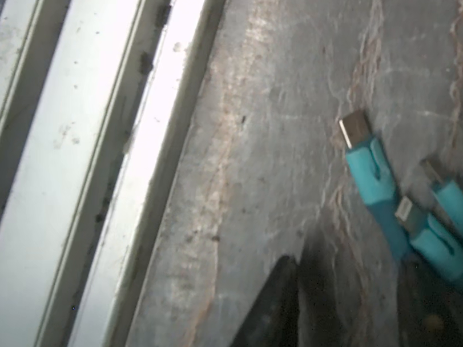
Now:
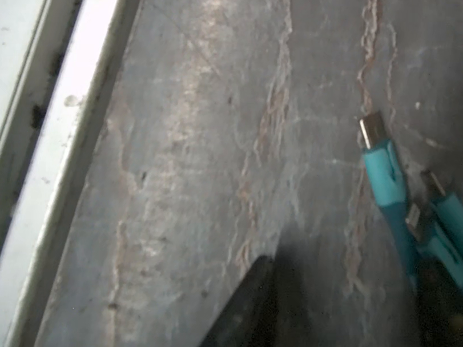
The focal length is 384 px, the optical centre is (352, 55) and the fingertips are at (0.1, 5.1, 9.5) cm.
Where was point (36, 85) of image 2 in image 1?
[144, 35]
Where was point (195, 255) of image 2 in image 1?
[291, 196]
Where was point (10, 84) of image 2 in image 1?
[125, 31]
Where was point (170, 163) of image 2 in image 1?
[268, 108]
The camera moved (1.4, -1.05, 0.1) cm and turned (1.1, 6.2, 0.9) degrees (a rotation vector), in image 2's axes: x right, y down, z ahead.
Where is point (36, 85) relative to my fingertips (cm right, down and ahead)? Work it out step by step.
Same point in image 1: (144, 35)
Lens distortion: small
Corrected for the turn = (144, 35) rotated by (-1.1, -6.2, -0.9) degrees = (87, 45)
Disparity in x = 87 - 36 = 51 px
Pixels from centre = 87 - 352 = -265 px
Depth = (focal length * move right - pixels from centre * move ahead) / disparity = (384 * 1.4 - (-265) * 0.1) / 51 = (537.6 - (-26.5)) / 51 = 564.1 / 51 = 11.1 cm
Right of the camera = (x - centre x) * depth / focal length = (36 - 352) * 11.1 / 384 = -9.1 cm
Down from the camera = (y - centre y) * depth / focal length = (85 - 55) * 11.1 / 384 = 0.9 cm
Offset = (right, down, depth) - fingertips = (-9.1, 0.9, 11.1) - (0.1, 5.1, 9.5) = (-9.2, -4.2, 1.6) cm
Would closing now pinch that exact spot? no
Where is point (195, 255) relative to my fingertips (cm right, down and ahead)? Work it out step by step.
Same point in image 1: (291, 196)
Lens distortion: small
Corrected for the turn = (291, 196) rotated by (-1.1, -6.2, -0.9) degrees = (249, 209)
Disparity in x = 249 - 195 = 54 px
Pixels from centre = 249 - 352 = -103 px
Depth = (focal length * move right - pixels from centre * move ahead) / disparity = (384 * 1.4 - (-103) * 0.1) / 54 = (537.6 - (-10.3)) / 54 = 547.9 / 54 = 10.1 cm
Right of the camera: about -4.1 cm
Down from the camera: about 4.9 cm
Offset = (right, down, depth) - fingertips = (-4.1, 4.9, 10.1) - (0.1, 5.1, 9.5) = (-4.2, -0.2, 0.6) cm
Would closing now pinch that exact spot? maybe
